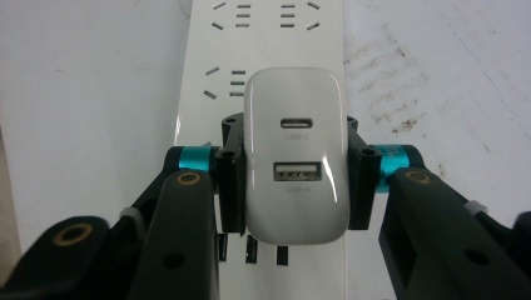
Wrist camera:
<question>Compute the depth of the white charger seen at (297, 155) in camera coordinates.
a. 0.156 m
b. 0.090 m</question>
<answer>b</answer>
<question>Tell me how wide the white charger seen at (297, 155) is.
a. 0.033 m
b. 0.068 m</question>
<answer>a</answer>
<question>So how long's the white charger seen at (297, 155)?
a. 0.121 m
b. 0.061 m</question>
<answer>b</answer>
